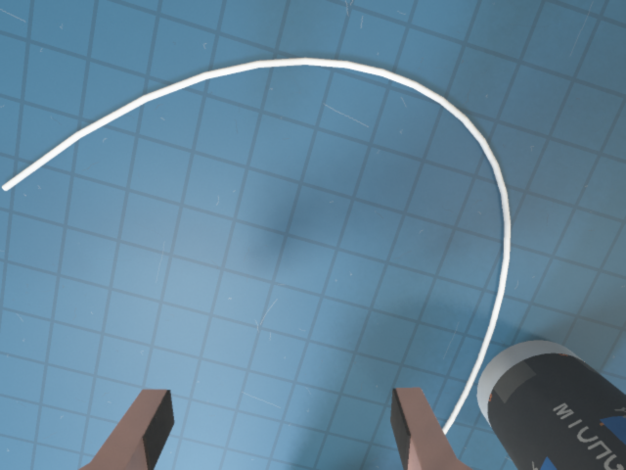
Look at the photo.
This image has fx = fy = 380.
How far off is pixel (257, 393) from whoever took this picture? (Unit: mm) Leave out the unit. 243
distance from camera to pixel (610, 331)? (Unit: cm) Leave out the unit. 23.3
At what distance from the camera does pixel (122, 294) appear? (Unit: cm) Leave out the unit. 22.7
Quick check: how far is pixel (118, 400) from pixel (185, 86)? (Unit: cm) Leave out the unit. 20.0
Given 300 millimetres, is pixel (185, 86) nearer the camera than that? yep
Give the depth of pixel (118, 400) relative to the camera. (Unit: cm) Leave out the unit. 24.4
